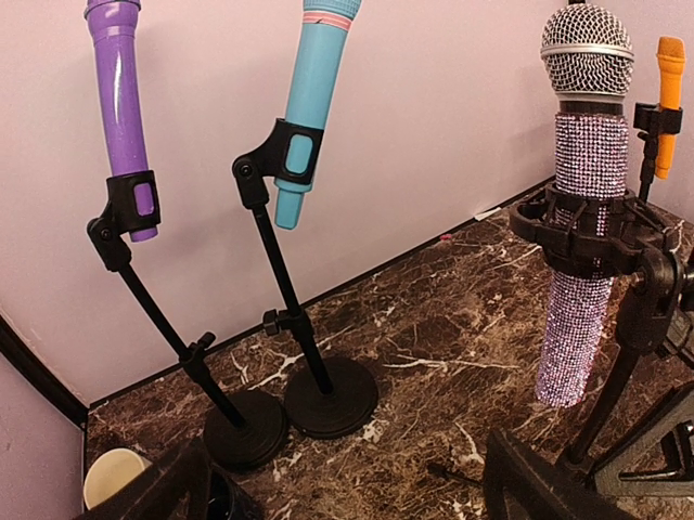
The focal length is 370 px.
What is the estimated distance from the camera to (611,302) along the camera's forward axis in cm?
42.7

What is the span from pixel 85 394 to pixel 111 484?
0.273 meters

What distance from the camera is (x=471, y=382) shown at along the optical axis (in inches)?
15.91

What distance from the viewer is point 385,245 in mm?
630

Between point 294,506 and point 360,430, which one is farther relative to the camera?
point 360,430

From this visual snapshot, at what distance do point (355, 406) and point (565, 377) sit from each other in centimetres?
25.8

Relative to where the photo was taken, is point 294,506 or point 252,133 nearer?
point 294,506

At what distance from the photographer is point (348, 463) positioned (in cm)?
36.1

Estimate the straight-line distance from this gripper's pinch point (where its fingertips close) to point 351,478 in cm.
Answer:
30.8

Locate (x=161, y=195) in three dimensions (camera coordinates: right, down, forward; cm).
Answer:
(-22.7, -8.4, 43.5)

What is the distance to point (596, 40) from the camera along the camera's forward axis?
0.115m

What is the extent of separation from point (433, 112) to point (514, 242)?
0.843 ft

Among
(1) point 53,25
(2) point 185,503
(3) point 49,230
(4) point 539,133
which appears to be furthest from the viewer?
(4) point 539,133

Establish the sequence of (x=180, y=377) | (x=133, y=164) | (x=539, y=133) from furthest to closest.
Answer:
1. (x=539, y=133)
2. (x=180, y=377)
3. (x=133, y=164)

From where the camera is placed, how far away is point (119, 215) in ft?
0.840

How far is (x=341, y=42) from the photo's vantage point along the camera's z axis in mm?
238

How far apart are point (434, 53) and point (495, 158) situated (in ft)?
0.814

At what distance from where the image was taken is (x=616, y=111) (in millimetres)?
130

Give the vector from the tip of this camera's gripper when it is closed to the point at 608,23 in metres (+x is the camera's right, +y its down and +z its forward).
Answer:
(0.117, -0.159, 0.018)

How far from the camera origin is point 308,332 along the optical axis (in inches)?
14.34

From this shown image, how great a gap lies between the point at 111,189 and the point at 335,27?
0.209 metres

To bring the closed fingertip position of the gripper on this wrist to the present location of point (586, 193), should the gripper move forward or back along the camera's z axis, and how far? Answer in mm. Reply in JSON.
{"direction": "forward", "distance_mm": 55}

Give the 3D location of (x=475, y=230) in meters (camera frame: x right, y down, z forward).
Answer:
(0.248, -0.056, 0.640)

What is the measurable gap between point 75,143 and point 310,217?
0.344m

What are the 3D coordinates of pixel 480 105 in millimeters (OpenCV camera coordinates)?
(250, -273, 580)

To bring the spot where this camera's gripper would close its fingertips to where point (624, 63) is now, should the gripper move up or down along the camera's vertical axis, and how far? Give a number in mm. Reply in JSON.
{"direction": "up", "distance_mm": 142}

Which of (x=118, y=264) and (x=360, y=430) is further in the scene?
(x=360, y=430)
